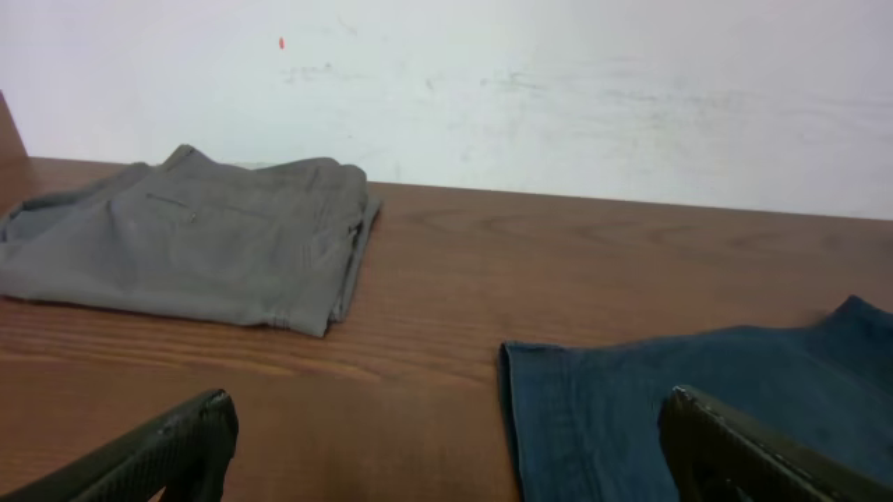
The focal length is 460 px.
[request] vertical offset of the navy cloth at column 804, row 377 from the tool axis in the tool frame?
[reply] 7 in down
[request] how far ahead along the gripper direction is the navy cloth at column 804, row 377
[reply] 8 in
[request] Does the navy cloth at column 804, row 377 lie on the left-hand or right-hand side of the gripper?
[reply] right
